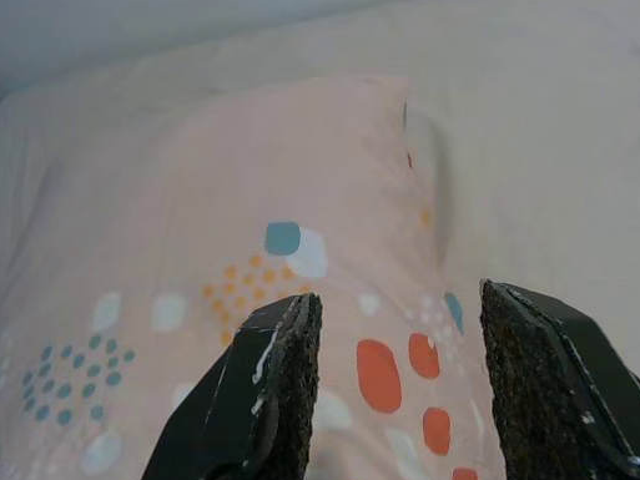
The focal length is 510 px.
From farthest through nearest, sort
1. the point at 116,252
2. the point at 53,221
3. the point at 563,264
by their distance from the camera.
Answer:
1. the point at 563,264
2. the point at 53,221
3. the point at 116,252

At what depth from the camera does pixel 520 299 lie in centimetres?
9.1

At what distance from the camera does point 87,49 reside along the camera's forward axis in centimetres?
88.9

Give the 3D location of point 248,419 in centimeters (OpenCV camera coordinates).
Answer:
(-0.9, 2.4, 6.8)

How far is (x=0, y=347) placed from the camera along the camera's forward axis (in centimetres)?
31.3

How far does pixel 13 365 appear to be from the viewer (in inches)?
11.55

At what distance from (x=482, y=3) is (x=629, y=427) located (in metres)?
0.89

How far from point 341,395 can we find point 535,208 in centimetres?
33.8

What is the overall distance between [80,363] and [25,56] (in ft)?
2.63

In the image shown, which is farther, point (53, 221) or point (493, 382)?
point (53, 221)

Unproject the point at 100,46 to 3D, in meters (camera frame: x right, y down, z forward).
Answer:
(-0.368, -0.325, 0.889)

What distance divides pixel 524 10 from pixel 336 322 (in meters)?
0.73

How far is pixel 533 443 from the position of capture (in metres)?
0.08

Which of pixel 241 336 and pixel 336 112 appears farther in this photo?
pixel 336 112

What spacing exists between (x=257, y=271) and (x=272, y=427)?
0.722 feet

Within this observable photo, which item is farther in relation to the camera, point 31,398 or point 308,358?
point 31,398

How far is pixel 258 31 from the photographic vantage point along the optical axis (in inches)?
34.44

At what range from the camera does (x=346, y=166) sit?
369 mm

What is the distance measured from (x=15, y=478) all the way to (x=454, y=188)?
0.43 meters

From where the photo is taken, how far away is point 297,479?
83 mm

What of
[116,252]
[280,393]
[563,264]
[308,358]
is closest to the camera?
[280,393]

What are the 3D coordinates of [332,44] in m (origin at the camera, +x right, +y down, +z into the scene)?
(0.021, -0.310, 0.816)

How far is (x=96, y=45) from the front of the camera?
34.95 inches
